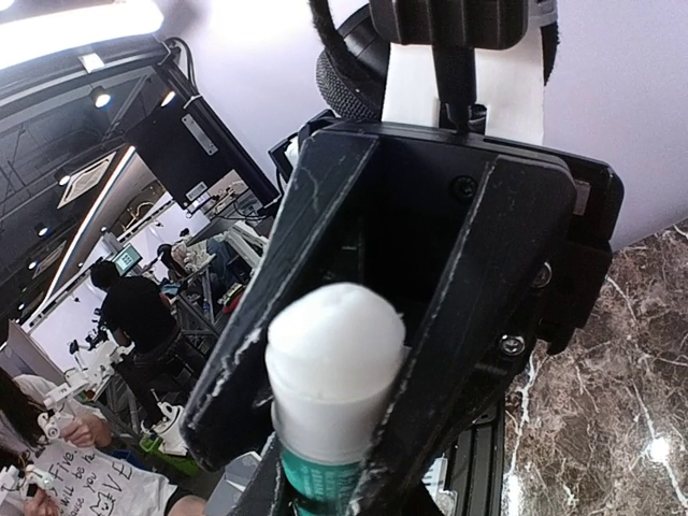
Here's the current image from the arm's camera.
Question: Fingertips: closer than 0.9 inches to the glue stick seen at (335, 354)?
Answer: No.

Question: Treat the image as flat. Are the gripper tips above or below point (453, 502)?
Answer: Above.

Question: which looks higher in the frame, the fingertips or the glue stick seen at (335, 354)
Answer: The glue stick seen at (335, 354).

